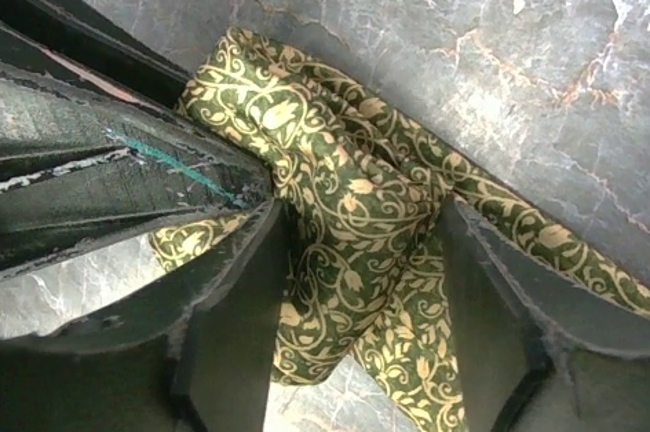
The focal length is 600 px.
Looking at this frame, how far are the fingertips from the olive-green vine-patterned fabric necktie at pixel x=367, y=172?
2.0 cm.

